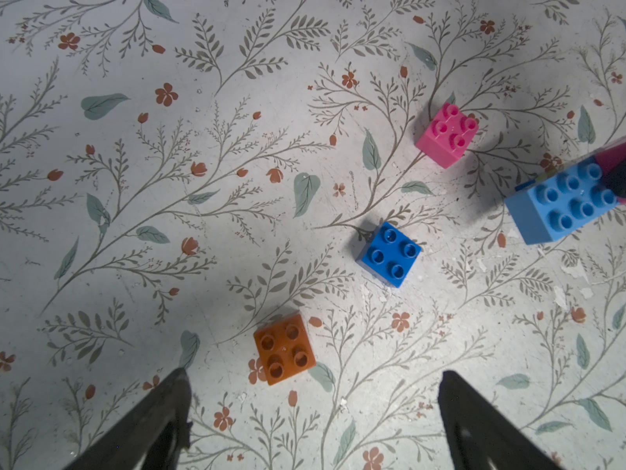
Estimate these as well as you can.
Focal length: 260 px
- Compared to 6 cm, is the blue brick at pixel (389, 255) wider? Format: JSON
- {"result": false}
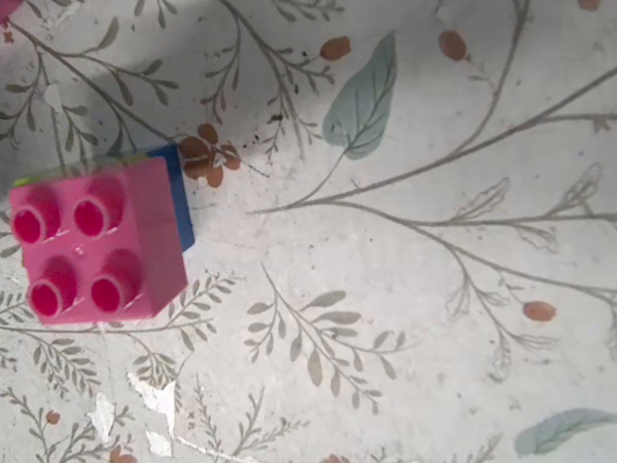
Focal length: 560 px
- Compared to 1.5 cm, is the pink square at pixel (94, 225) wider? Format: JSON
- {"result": true}
